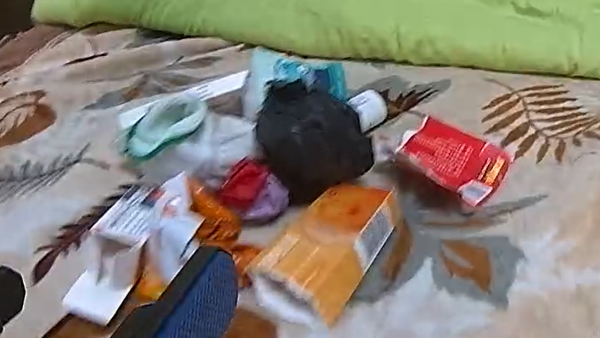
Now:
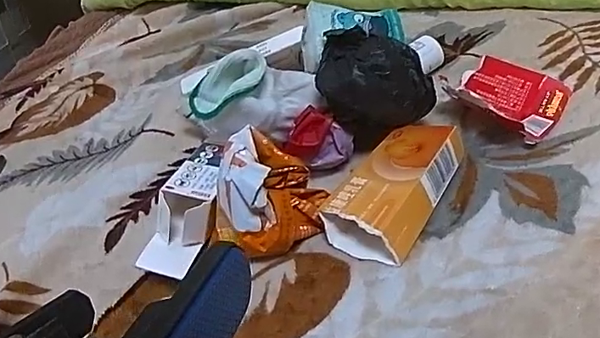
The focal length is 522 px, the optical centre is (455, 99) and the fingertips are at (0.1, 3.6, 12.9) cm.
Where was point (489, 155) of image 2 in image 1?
[424, 221]
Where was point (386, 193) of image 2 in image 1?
[318, 254]
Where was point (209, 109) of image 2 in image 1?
[145, 152]
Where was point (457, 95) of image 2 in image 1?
[396, 157]
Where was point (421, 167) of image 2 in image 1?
[355, 230]
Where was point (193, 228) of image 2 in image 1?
[122, 271]
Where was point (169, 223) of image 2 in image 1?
[99, 263]
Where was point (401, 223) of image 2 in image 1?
[332, 286]
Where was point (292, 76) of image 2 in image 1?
[231, 124]
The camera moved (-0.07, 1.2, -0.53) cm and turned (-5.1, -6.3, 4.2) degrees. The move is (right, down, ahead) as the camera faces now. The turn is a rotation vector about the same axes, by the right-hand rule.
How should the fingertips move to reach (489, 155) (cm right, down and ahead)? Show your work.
Match in image 1: (424, 221)
Lens distortion: too large to triangulate
Depth by eye: about 35.3 cm
Right of the camera = (x - centre x) * depth / focal length = (489 - 455) * 35.3 / 522 = 2.3 cm
Down from the camera = (y - centre y) * depth / focal length = (155 - 99) * 35.3 / 522 = 3.8 cm
From the fingertips = (right, down, depth) - fingertips = (2.3, 3.8, 35.3) - (0.1, 3.6, 12.9) = (2.2, 0.2, 22.4) cm
Would closing now pinch that exact spot? no
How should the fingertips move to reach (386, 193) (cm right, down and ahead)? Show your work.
Match in image 1: (318, 254)
Lens distortion: too large to triangulate
Depth by eye: about 29.1 cm
Right of the camera: about -3.9 cm
Down from the camera: about 5.4 cm
From the fingertips = (right, down, depth) - fingertips = (-3.9, 5.4, 29.1) - (0.1, 3.6, 12.9) = (-4.0, 1.8, 16.2) cm
Would closing now pinch that exact spot? no
